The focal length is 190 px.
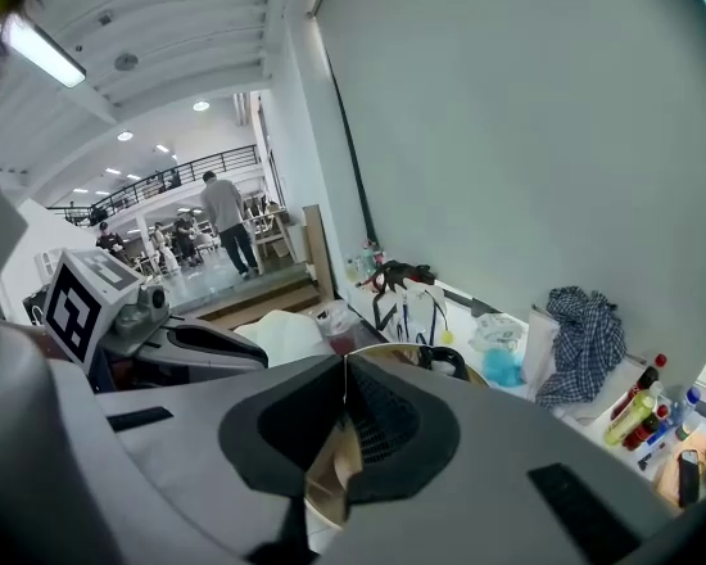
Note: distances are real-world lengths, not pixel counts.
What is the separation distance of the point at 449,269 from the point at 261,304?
2.045 meters

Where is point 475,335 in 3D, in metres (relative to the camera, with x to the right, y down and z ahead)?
(0.464, 0.210, 0.668)

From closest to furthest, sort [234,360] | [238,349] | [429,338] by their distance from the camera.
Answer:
[234,360] → [238,349] → [429,338]

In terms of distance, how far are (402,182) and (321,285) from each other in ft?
5.088

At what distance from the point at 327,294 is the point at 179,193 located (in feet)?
21.110

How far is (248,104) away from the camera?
4040 mm

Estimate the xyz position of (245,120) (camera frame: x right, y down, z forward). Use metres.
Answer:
(-3.357, -5.020, 4.337)

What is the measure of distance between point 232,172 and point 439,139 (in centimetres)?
668.2

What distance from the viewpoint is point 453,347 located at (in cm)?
73.0

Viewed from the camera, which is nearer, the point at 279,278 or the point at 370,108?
the point at 370,108

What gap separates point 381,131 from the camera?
0.864m

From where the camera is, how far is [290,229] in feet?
7.906

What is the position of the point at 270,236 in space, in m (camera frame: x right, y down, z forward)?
(-1.230, -0.664, 2.674)

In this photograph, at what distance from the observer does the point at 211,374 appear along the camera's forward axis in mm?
122

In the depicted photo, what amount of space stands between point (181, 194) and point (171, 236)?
6.292ft

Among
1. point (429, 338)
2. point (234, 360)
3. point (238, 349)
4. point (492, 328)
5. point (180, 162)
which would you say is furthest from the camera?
point (180, 162)

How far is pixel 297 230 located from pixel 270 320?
1.644 m

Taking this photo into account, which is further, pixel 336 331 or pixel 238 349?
pixel 336 331

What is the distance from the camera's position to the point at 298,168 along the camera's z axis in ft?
5.555

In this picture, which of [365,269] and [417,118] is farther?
[365,269]

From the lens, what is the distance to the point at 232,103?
12.982 ft

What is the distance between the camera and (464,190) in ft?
2.030

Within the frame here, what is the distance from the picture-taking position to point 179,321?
149mm
